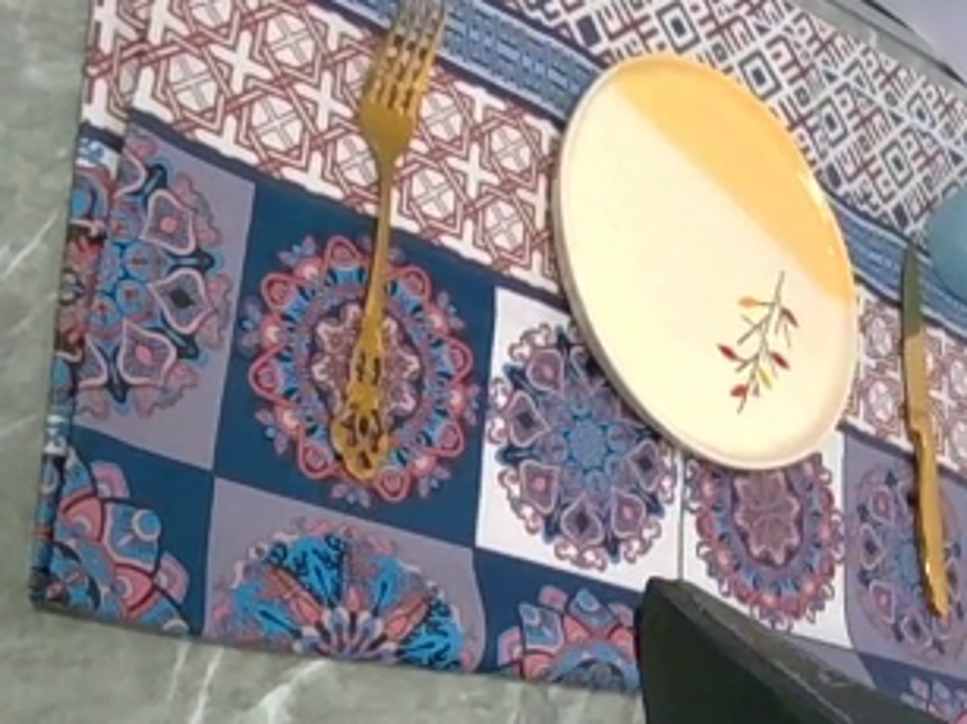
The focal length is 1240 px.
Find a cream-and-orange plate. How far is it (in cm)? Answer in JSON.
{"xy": [703, 250], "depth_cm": 59.4}
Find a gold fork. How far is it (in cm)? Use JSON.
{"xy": [395, 86], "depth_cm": 51.4}
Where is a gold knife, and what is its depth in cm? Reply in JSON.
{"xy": [915, 259], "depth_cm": 70.9}
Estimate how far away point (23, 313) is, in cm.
40.6
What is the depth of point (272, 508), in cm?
44.0
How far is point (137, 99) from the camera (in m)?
0.44
